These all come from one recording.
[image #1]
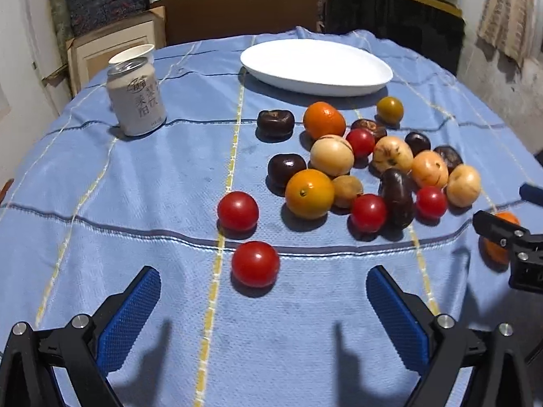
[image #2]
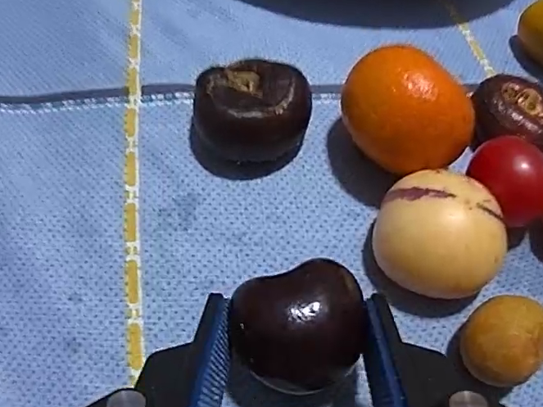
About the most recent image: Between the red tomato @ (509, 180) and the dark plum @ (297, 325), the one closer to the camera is the dark plum.
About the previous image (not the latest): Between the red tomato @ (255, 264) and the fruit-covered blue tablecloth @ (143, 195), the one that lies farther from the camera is the fruit-covered blue tablecloth.
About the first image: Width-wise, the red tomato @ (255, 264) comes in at 3.0 cm.
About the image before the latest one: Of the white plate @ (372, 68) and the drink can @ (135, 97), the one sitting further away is the white plate.
